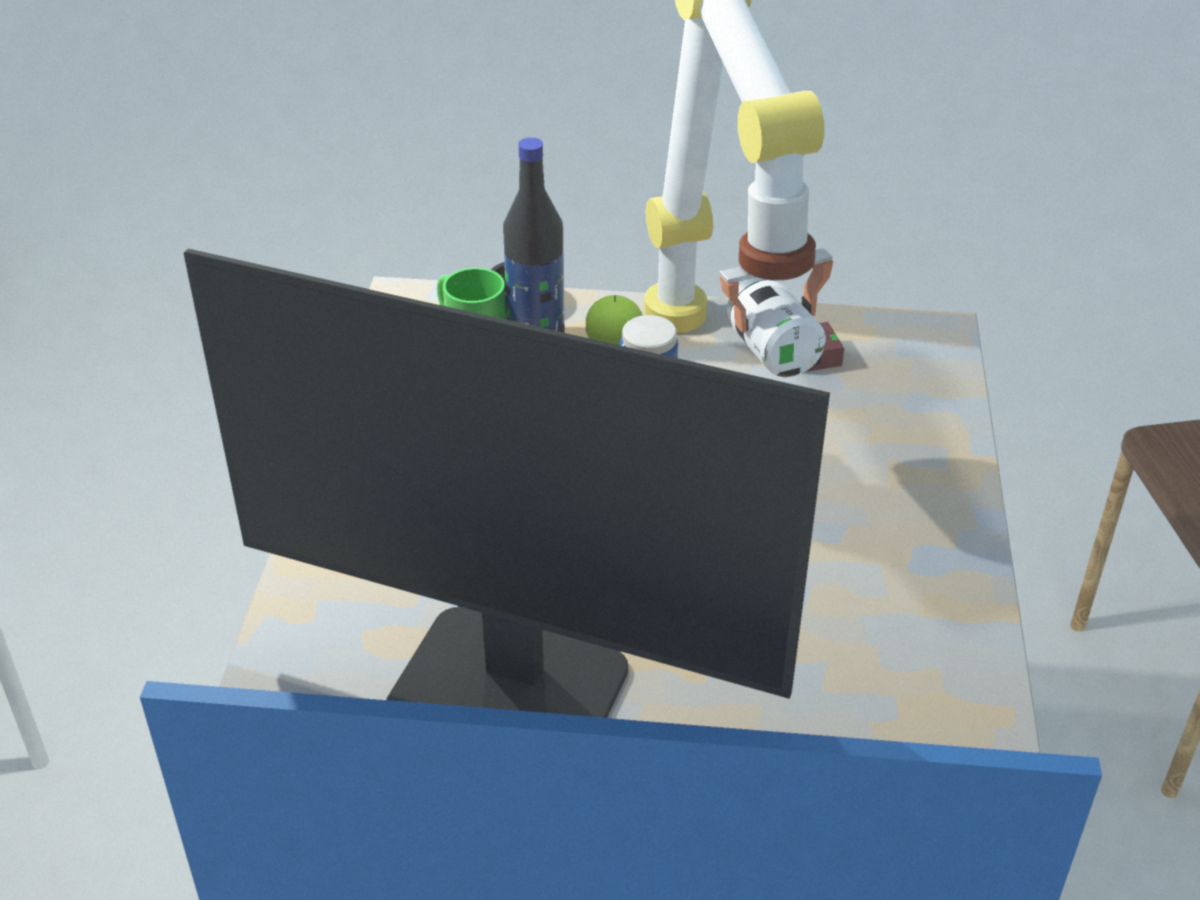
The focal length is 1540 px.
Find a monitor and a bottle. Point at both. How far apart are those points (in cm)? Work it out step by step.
Monitor: at (516, 486), depth ≈ 139.8 cm
Bottle: at (534, 247), depth ≈ 191.3 cm
Gap across the image ≈ 28.6 cm
Depth gap = 191.3 − 139.8 = 51.5 cm
Distance = √(gap across the image² + depth gap²) = √(28.6² + 51.5²) = 58.9 cm
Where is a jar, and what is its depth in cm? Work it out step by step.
Position in the image: (778, 328)
Edge pixels: (739, 288), (811, 365)
Apparent span = √((811 − 739)² + (365 − 288)²) = 105 px
True span ≈ 12.4 cm
Depth = focal length × true span / apparent span = 1540 × 12.4 / 105 = 181.9 cm
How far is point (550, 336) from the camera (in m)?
1.273
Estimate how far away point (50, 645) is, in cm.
280.9
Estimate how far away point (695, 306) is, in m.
2.062
